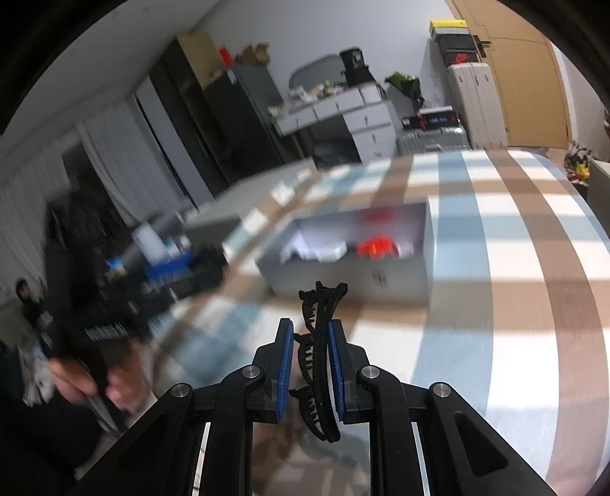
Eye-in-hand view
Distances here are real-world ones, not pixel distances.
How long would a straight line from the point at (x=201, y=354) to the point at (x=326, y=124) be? 2.22 m
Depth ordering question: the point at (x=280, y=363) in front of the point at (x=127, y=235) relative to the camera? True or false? true
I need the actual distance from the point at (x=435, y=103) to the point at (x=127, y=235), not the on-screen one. 2.76 m
